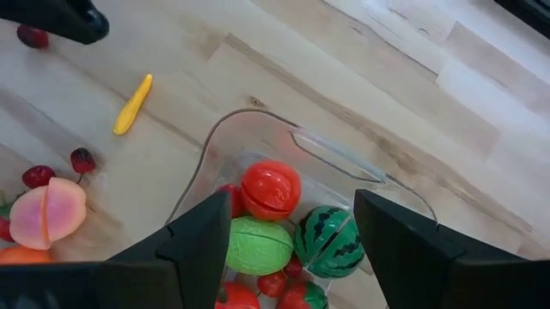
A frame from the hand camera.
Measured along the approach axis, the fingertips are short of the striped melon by 90 mm.
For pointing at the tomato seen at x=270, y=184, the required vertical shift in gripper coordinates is down.
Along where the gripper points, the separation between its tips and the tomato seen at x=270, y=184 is 117 mm.
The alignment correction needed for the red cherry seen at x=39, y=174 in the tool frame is 216 mm left and 48 mm down.
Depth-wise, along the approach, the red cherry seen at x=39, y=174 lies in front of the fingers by 124 mm.
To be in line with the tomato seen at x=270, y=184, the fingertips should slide 14 mm left.
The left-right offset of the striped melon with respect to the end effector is 32 mm right.
